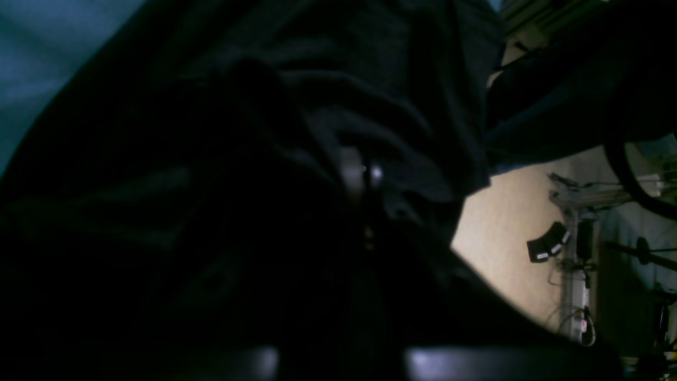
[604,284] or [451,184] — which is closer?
[451,184]

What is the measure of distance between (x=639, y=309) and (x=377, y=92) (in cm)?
259.5

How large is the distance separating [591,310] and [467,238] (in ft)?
3.05

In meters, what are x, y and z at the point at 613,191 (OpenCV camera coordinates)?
(1.382, -0.012, 1.453)

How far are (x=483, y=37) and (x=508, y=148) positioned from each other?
54.9cm

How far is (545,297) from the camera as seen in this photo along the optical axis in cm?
146.1

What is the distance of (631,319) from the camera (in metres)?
1.72

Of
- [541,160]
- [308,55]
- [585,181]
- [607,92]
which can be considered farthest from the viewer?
[585,181]

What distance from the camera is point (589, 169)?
1872mm

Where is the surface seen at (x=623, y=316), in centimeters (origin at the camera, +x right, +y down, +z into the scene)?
(167.8, 73.8, 169.0)

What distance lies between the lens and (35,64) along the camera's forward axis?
0.396 ft

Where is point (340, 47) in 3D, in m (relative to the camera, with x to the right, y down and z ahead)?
(-0.002, -0.095, 0.188)

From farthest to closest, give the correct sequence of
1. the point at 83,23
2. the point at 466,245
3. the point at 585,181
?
the point at 585,181 → the point at 466,245 → the point at 83,23

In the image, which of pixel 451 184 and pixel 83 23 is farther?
pixel 451 184

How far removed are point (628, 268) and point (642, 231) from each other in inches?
15.40

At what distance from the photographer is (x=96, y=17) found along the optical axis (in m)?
0.13

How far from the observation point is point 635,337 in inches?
67.76

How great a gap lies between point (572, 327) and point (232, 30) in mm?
1915

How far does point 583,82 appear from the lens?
0.55m

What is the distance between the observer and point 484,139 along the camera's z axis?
0.23m

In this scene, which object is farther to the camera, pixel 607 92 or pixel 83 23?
pixel 607 92

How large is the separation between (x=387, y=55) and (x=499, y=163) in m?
0.70

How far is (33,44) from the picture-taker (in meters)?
0.12
